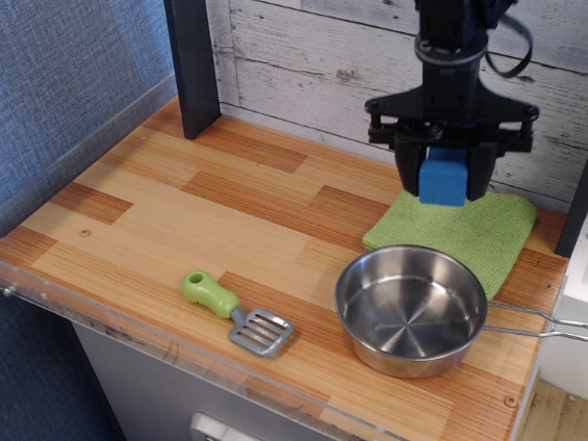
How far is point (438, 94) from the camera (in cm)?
36.2
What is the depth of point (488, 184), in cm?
40.5
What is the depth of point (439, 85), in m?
0.36
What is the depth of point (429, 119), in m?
0.38
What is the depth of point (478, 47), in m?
0.34
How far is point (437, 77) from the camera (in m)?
0.35
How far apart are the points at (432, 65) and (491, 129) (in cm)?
6.4
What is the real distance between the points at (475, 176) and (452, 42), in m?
0.10
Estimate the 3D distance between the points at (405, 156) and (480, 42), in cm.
8.6
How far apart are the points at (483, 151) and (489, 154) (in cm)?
0.4
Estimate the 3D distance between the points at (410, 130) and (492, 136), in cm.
5.0
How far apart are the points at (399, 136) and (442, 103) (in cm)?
3.7
